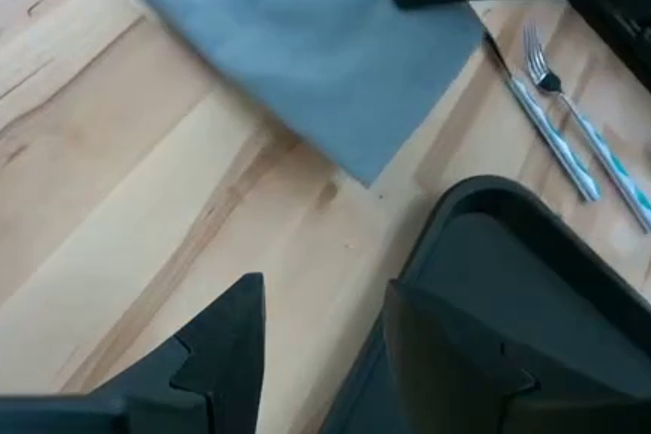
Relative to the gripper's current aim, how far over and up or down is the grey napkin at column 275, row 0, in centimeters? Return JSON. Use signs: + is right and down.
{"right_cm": -1.4, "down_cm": -7.3}

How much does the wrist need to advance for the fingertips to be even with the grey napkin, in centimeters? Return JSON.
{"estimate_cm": 20.2}

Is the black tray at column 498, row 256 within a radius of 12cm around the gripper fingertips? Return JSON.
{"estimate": false}

